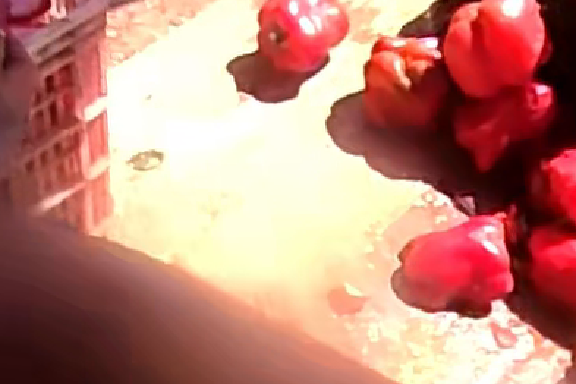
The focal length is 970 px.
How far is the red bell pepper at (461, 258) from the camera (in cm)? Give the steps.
Edges: (393, 277), (513, 277)
Real size ~ 12.8 cm
Apparent size = 513 - 393 = 120 px
Distance from the camera = focal length * real size / apparent size = 970 * 12.8 / 120 = 103.5 cm
